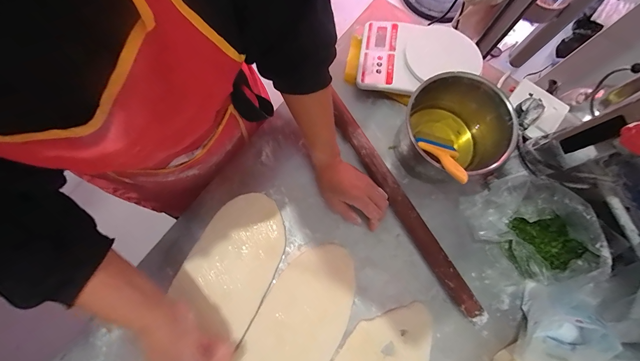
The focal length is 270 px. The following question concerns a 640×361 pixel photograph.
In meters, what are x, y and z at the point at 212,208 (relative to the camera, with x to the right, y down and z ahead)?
(-0.186, 0.048, 0.474)

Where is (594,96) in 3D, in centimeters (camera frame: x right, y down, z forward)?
(71.0, -21.7, 70.6)

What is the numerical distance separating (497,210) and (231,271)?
429 mm

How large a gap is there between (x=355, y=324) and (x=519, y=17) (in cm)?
73.2

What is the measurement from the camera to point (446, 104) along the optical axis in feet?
1.531

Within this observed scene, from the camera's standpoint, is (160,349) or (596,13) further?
(596,13)

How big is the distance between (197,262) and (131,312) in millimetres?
123

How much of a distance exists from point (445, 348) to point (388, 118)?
0.391 metres

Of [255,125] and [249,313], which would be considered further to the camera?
[255,125]

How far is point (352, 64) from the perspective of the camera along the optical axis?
1.682 ft

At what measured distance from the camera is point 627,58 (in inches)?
28.95

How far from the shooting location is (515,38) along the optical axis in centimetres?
141.5

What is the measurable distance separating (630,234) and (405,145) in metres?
0.298

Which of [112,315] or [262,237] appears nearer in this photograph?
[112,315]

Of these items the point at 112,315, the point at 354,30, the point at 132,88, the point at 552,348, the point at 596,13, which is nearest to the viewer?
the point at 132,88

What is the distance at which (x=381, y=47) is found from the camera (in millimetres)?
510

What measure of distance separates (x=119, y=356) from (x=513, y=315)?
62.3cm

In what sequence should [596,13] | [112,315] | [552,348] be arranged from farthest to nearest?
[596,13]
[552,348]
[112,315]

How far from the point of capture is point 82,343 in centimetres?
42.8

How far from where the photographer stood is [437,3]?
1435 millimetres

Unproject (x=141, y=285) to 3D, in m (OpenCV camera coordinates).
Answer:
(-0.222, 0.130, 0.339)

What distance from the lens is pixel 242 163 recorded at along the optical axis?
48.7cm

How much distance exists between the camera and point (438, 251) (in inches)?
16.93
